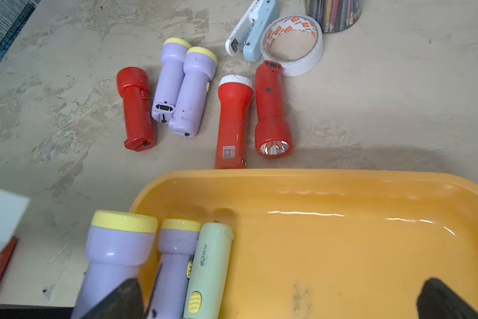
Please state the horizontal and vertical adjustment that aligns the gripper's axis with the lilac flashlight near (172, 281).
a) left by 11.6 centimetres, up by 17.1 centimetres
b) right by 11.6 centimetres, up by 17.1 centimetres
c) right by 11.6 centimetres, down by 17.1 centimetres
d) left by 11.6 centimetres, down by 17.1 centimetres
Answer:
d) left by 11.6 centimetres, down by 17.1 centimetres
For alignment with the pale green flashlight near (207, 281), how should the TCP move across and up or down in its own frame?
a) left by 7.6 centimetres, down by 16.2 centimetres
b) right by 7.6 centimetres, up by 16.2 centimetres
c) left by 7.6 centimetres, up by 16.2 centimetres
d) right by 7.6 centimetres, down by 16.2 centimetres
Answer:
a) left by 7.6 centimetres, down by 16.2 centimetres
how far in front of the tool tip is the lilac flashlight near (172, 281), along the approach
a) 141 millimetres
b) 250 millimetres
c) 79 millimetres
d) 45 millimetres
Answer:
a) 141 millimetres
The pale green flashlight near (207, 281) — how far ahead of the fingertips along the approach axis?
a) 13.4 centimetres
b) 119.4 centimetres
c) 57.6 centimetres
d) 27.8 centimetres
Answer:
a) 13.4 centimetres
